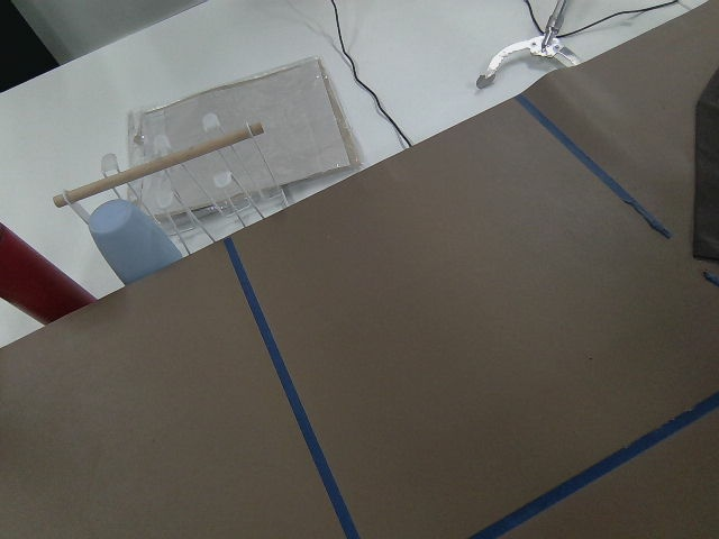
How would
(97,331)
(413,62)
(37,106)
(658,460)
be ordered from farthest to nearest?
(37,106)
(413,62)
(97,331)
(658,460)

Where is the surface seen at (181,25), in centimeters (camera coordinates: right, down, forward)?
(-35.1, -48.6, 102.7)

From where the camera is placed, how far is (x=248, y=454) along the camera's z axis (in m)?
0.48

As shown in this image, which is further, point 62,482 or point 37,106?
point 37,106

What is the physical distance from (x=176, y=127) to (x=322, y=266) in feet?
1.53

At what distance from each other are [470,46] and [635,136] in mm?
382

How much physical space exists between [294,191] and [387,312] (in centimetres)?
31.0

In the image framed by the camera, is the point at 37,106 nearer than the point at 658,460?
No

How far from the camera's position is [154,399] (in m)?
0.52

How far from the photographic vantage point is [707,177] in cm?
55.1

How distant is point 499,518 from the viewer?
422mm

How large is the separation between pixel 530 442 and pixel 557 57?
626 mm

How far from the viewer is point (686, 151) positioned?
57.3 centimetres

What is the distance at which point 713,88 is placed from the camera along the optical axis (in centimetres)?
61.0

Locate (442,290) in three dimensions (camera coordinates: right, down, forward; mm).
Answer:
(85, 19, 534)

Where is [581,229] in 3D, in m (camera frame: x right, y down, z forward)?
(0.232, -0.044, 0.544)

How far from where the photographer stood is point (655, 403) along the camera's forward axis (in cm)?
44.7

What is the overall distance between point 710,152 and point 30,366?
2.545 ft

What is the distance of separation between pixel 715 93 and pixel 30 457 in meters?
0.84

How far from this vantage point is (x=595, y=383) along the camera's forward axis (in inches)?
18.24

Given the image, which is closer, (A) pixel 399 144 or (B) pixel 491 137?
(B) pixel 491 137

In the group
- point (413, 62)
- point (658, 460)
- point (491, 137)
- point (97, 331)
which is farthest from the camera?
point (413, 62)

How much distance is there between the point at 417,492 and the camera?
1.449 ft
